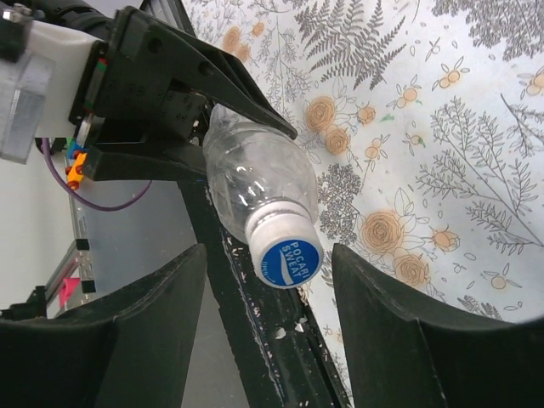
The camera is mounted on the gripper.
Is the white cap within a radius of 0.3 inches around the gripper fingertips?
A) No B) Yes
A
